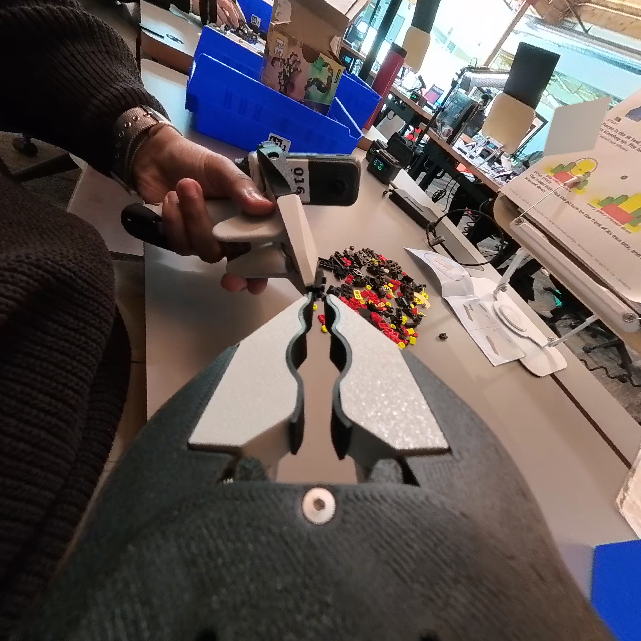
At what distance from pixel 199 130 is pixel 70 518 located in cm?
51.9

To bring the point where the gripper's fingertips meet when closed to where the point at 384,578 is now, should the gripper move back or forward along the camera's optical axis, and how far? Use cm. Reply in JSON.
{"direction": "back", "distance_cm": 11.1}

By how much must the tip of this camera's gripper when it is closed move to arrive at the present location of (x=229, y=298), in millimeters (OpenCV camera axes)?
(-90, -8, 114)

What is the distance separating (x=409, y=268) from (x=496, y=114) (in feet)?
6.510

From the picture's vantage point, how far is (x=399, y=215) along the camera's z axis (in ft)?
2.059

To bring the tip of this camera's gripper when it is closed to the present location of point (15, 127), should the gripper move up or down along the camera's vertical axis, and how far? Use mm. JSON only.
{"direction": "up", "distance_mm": 146}

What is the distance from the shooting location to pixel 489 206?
5.715 feet

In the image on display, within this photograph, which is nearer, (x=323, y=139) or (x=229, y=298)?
(x=229, y=298)

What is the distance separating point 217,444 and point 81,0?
1.044 metres

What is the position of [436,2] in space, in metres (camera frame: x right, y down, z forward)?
(0.843, -2.308, 1.954)

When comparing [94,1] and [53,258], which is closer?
[53,258]

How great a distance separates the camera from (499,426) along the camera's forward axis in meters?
0.323

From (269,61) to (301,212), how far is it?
498 mm

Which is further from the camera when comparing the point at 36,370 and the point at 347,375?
the point at 36,370

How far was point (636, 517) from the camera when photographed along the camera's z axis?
1.063ft

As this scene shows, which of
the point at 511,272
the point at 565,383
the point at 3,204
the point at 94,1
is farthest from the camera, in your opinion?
the point at 94,1

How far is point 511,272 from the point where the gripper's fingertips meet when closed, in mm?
534

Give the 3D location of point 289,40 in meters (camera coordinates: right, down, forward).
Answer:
(-0.053, -0.477, 0.459)

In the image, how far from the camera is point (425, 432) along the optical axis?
6.7cm

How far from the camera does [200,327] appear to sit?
233 mm

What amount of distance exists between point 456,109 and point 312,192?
91.42 inches

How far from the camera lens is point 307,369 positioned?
255mm

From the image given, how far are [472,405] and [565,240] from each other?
285 mm

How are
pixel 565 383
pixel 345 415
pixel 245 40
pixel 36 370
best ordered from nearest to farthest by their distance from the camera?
pixel 345 415 → pixel 36 370 → pixel 565 383 → pixel 245 40

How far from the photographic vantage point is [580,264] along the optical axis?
1.242 ft

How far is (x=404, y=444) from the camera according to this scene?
0.211 feet

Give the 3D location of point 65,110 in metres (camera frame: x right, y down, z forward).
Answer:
(-0.198, -0.164, 0.209)
